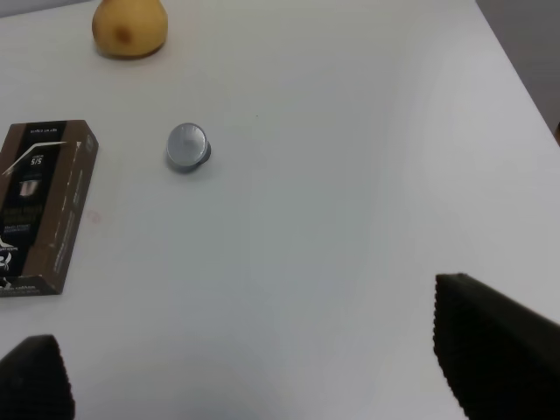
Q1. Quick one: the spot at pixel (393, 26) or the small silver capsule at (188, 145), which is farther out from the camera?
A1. spot at pixel (393, 26)

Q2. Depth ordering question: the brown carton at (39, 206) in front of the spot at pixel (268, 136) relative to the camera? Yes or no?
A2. yes

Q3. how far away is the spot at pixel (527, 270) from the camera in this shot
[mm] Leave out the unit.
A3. 369

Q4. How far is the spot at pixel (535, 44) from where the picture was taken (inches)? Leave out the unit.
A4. 29.0

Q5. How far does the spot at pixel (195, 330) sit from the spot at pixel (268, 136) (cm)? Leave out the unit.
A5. 18.5

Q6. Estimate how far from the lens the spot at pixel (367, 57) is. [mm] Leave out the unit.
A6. 522

